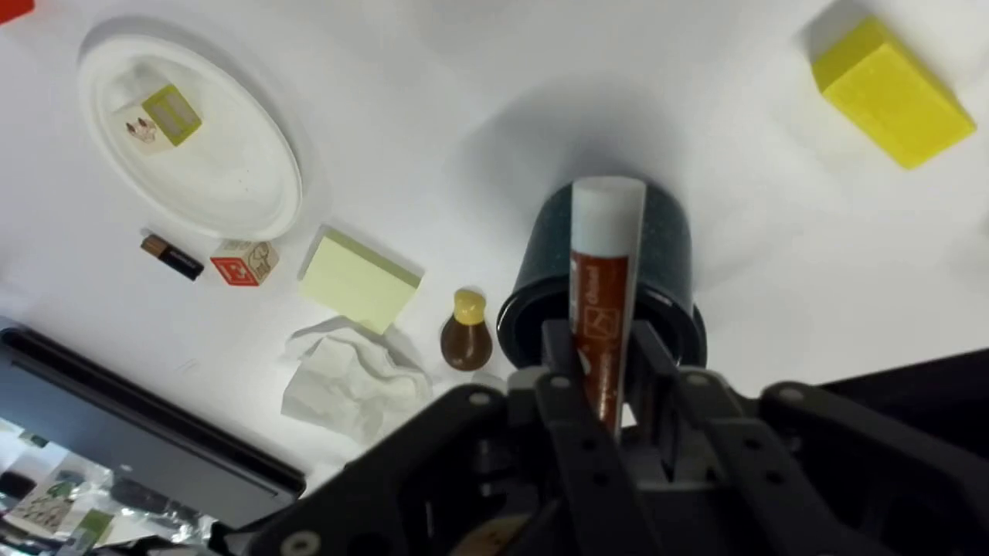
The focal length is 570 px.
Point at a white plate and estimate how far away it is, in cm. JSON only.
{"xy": [240, 174], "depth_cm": 39.1}
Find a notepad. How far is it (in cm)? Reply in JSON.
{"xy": [357, 281], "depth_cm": 42.8}
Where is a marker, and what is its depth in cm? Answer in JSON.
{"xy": [605, 286], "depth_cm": 14.6}
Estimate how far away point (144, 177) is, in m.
0.404
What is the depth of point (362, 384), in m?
0.528
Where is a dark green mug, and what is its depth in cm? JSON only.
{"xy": [664, 232], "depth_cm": 29.2}
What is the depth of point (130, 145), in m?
0.389
